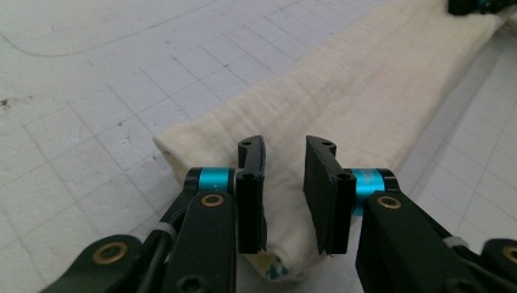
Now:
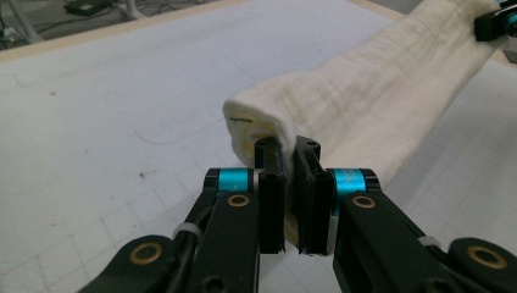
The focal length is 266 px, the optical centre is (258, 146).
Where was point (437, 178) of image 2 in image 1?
[463, 109]
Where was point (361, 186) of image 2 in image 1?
on the gripper
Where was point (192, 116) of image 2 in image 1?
[108, 19]
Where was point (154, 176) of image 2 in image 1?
[29, 105]
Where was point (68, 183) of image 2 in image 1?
out of view
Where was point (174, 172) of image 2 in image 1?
[69, 99]
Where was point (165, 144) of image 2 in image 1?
[56, 57]
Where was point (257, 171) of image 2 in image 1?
on the gripper
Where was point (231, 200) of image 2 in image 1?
on the gripper
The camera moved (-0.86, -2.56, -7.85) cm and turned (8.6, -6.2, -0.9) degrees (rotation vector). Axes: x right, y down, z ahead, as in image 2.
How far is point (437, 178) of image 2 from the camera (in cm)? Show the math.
In image 1: (463, 109)
Lens distortion: small
Without the rotation = (463, 109) rotated by (-8.6, 6.2, 0.9) degrees = (511, 151)
Disparity in x = 511 - 437 = 74 px
Pixels from centre = 511 - 258 = 253 px
Depth = (focal length · move right - pixels from centre · move ahead) / disparity = (266 · (-0.86) - 253 · (-7.85)) / 74 = (-228.76 - (-1986.05)) / 74 = 1757.29 / 74 = 23.7 cm
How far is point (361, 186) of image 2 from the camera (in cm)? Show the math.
In image 1: it moves with the camera, so can't triangulate
Estimated depth ≈ 8.0 cm
